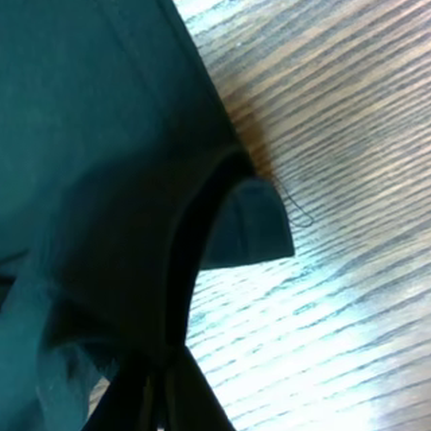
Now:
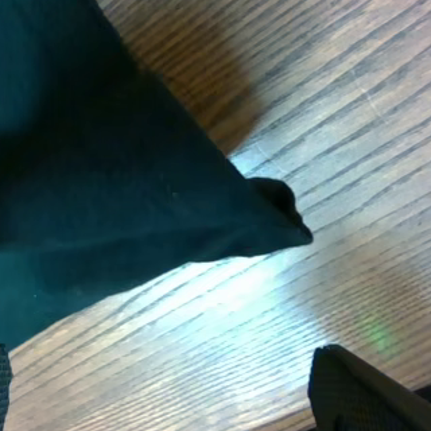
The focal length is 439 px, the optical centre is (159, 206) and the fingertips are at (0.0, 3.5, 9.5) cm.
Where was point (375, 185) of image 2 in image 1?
out of view
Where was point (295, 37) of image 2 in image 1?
[424, 211]
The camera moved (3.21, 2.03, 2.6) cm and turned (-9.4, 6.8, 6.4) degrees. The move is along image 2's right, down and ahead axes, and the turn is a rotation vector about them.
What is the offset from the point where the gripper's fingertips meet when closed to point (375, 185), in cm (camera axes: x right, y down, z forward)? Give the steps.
Match in image 1: out of view, so can't triangulate
Depth by eye ≈ 17.0 cm
Right of the camera = (x - centre x) * depth / focal length = (375 - 159) * 17.0 / 439 = 8.4 cm
Down from the camera = (y - centre y) * depth / focal length = (185 - 206) * 17.0 / 439 = -0.8 cm
From the fingertips = (right, down, depth) - fingertips = (8.4, -0.8, 17.0) - (0.0, 3.5, 9.5) = (8.4, -4.3, 7.5) cm
Between the fingers? no
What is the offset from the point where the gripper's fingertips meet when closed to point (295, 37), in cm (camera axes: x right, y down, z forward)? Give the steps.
Match in image 1: (424, 211)
Lens distortion: small
With the camera's turn undone = (424, 211) rotated by (9.4, -6.8, -6.4) degrees = (356, 115)
Parallax in y = 115 - 37 = 78 px
Pixels from centre = 115 - 206 = -91 px
Depth = (focal length * move down - pixels from centre * move ahead) / parallax = (439 * 2.03 - (-91) * 2.6) / 78 = (891.17 - (-236.6)) / 78 = 1127.77 / 78 = 14.5 cm
Right of the camera = (x - centre x) * depth / focal length = (295 - 159) * 14.5 / 439 = 4.5 cm
Down from the camera = (y - centre y) * depth / focal length = (37 - 206) * 14.5 / 439 = -5.6 cm
From the fingertips = (right, down, depth) - fingertips = (4.5, -5.6, 14.5) - (0.0, 3.5, 9.5) = (4.5, -9.1, 5.0) cm
Between the fingers? no
